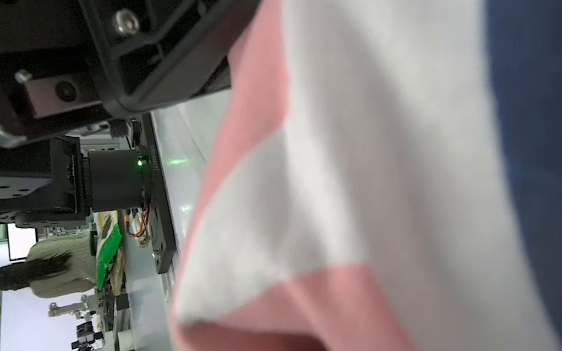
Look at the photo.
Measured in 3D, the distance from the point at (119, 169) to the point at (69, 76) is 29.3 cm.
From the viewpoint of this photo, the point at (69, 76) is 9.1 cm away.
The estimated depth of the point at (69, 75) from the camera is 9.1 cm.
